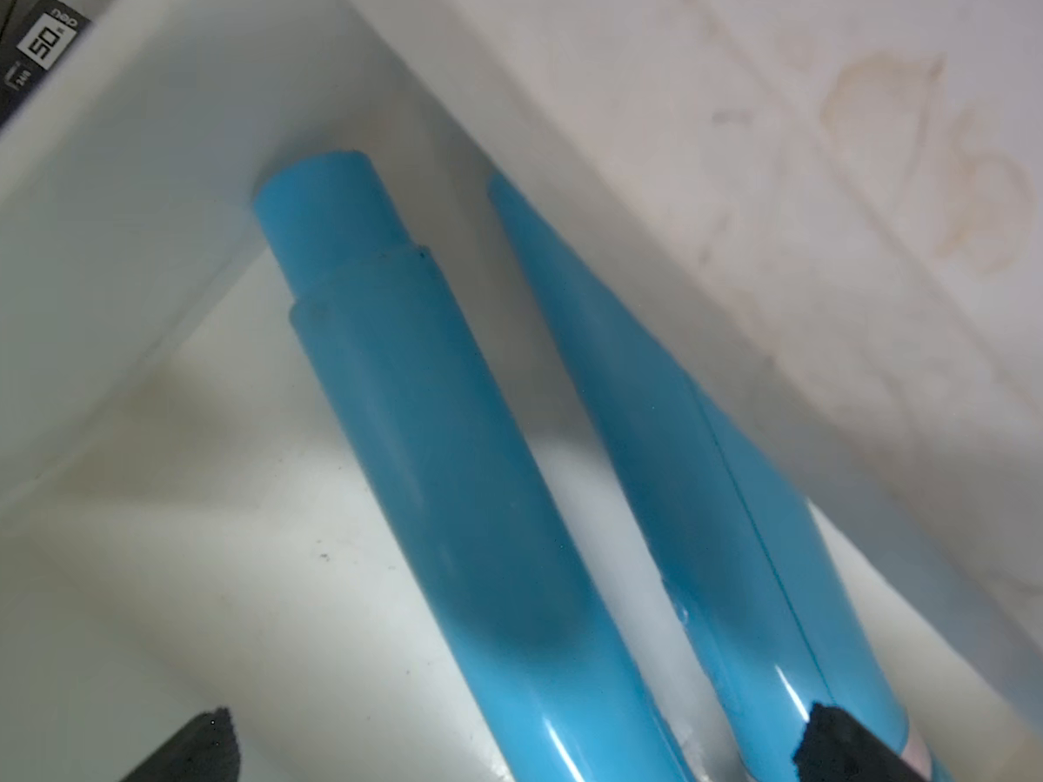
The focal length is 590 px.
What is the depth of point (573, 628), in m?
0.112
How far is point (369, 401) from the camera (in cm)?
10.6
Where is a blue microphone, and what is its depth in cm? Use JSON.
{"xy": [691, 456], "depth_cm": 10.9}
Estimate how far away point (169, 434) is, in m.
0.126
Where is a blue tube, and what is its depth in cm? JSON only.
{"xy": [464, 484], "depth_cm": 10.7}
